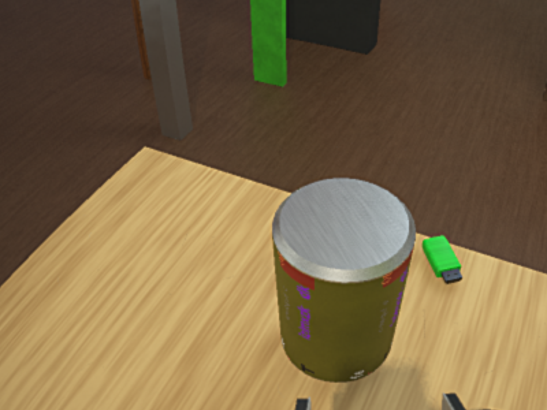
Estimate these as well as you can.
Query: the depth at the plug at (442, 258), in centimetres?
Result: 36.2 centimetres
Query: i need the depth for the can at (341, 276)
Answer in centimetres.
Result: 23.2 centimetres
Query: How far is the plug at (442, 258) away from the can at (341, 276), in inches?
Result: 6.3 inches
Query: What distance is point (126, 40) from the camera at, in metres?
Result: 2.657 metres
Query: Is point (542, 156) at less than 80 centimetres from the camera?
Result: no
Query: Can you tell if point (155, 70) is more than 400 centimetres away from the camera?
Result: no
